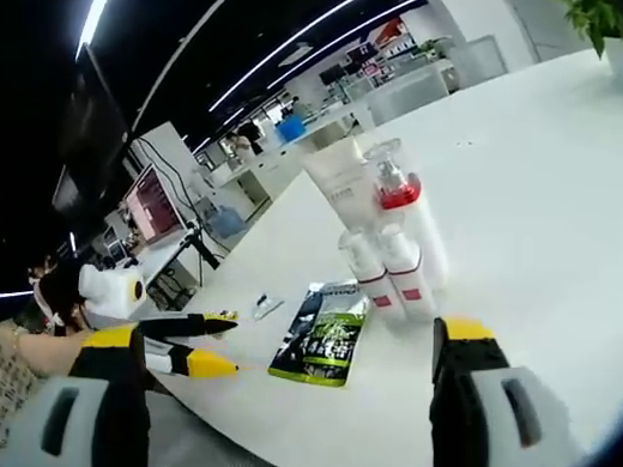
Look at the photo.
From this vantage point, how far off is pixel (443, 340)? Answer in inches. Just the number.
3.3

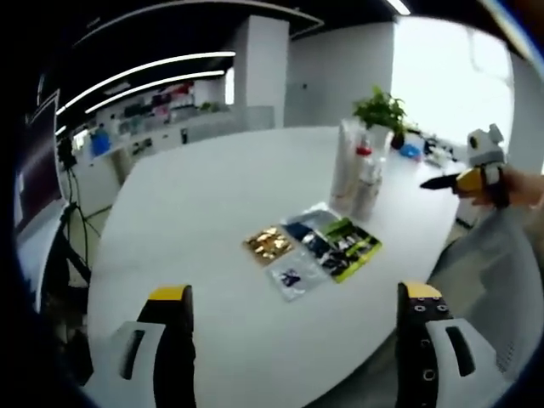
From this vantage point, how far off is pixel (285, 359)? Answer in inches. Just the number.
5.6

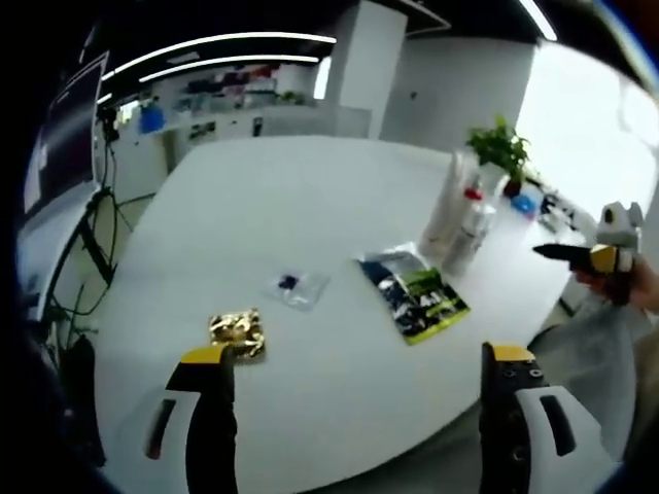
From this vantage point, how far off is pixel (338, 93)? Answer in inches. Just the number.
84.0

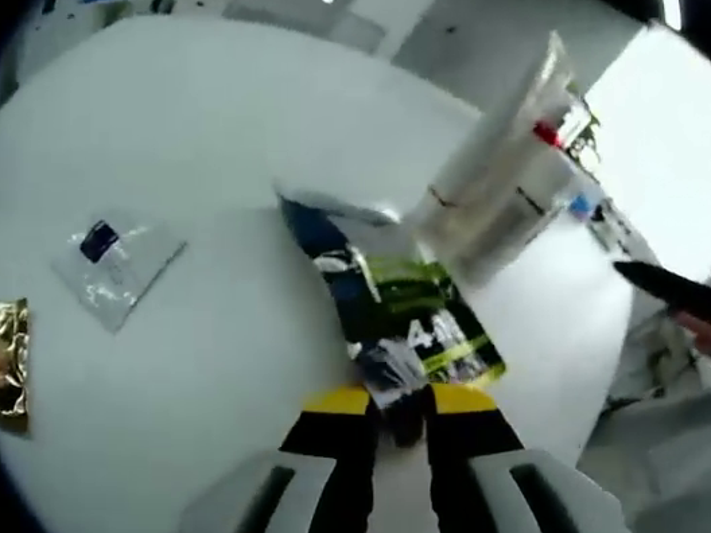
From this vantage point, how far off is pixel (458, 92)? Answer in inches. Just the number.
89.8

